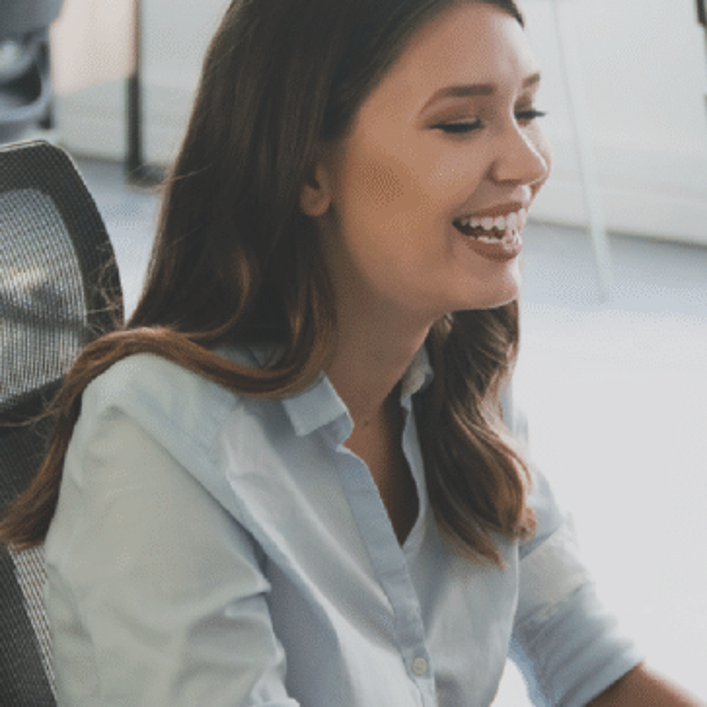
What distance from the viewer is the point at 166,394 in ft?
3.39

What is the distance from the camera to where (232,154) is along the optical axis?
1.09 meters

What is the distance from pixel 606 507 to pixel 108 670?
90.8 inches

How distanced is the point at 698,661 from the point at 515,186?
1753mm

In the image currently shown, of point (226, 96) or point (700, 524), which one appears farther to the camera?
point (700, 524)

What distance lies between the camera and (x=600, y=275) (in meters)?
4.24

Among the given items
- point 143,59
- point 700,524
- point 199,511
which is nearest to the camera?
point 199,511

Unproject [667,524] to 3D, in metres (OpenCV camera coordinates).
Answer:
(0.55, 0.30, 3.18)

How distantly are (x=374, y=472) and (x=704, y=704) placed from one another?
27 cm

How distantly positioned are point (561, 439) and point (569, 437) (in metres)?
0.02

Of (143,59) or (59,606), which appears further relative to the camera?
(143,59)

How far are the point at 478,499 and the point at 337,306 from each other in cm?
16

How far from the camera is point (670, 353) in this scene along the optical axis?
3907 mm

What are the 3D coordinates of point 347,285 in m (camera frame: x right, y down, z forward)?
(0.00, -0.04, 1.15)

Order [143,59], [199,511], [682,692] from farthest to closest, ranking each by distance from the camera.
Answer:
[143,59], [682,692], [199,511]

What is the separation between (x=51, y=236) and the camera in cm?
123

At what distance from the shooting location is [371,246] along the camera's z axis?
1113 mm

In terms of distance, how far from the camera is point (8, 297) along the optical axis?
1185 mm

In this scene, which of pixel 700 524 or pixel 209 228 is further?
pixel 700 524

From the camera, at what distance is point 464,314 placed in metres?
1.28

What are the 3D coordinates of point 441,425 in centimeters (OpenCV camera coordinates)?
(6, 5, 123)

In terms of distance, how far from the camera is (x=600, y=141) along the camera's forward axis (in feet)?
15.4

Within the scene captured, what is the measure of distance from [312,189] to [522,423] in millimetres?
311
